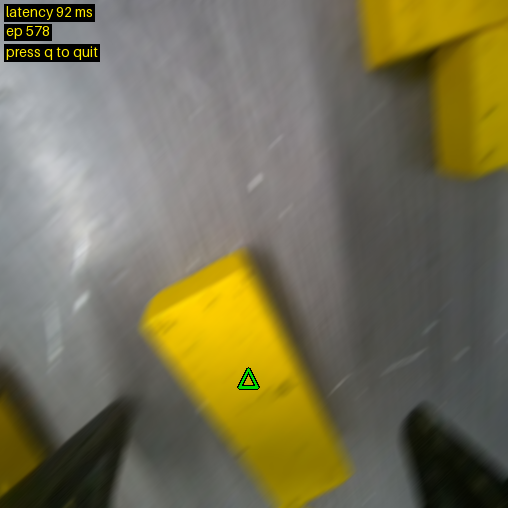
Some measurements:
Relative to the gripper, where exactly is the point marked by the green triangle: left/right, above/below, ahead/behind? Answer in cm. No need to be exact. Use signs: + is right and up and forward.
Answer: -1, 3, -1
